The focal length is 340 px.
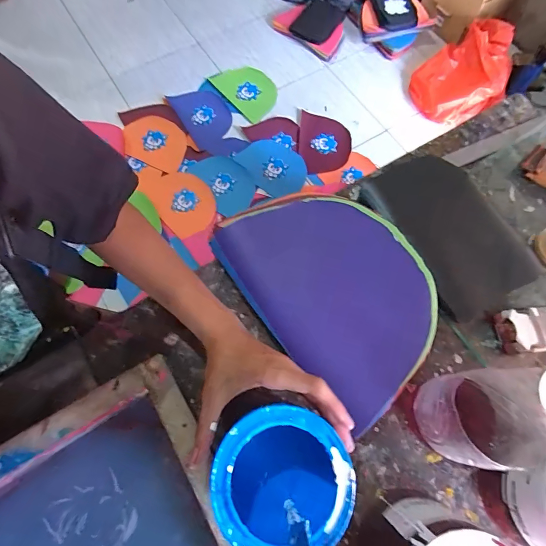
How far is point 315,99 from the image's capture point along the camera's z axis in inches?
55.33

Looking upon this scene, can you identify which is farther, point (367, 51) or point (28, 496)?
point (367, 51)

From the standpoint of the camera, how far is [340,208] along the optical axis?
18.77 inches

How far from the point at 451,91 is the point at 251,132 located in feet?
2.571

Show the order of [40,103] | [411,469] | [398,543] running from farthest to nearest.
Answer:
[411,469]
[398,543]
[40,103]

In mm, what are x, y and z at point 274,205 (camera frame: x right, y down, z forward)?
(3, -95, 480)

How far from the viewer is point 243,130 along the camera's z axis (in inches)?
53.25

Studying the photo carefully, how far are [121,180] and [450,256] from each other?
0.440 m

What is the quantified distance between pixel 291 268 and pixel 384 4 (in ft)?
5.101

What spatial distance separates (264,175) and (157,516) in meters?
1.115

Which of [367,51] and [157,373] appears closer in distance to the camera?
[157,373]

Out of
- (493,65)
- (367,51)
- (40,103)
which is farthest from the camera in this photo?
(367,51)

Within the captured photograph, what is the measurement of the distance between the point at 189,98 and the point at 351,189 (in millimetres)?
1179

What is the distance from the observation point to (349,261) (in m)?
0.491

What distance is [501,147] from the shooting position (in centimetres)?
54.9

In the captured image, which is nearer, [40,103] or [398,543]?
[40,103]

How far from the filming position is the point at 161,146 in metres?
1.320

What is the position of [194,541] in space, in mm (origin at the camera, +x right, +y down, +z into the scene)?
(-82, 281, 360)

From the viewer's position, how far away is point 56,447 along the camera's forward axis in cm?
37.2

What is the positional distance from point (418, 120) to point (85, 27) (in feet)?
5.436

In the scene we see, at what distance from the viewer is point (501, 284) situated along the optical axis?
0.454 meters

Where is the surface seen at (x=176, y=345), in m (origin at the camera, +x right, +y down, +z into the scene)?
(-0.123, 0.092, 0.436)

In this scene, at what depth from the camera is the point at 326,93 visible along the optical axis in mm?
1422
